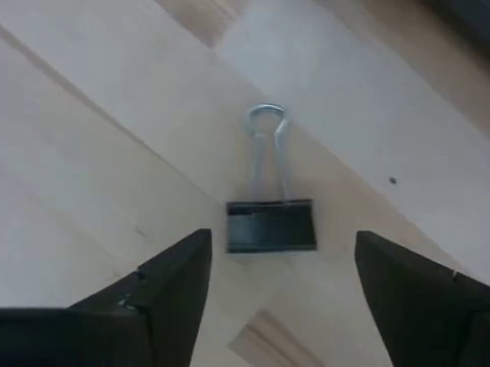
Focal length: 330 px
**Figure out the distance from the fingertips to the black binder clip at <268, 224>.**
roughly 0.6 inches

